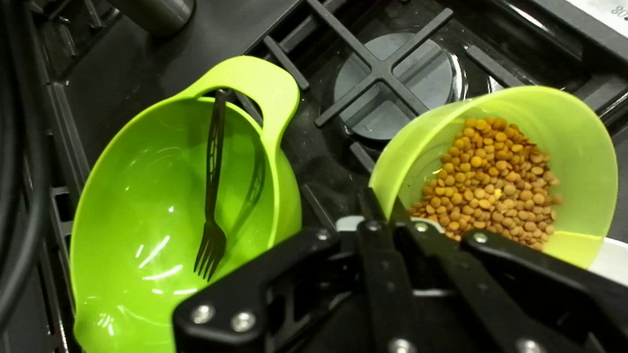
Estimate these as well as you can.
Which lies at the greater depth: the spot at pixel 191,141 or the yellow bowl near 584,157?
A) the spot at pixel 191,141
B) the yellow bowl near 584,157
A
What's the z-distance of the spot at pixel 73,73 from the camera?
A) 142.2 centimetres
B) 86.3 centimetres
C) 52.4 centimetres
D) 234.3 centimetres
C
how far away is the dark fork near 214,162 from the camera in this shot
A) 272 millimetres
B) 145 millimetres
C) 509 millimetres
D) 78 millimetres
A
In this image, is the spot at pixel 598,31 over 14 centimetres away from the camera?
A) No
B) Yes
B
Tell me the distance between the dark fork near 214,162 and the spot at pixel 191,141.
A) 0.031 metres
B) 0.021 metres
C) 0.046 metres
C
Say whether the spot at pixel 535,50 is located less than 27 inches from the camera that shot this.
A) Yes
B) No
A
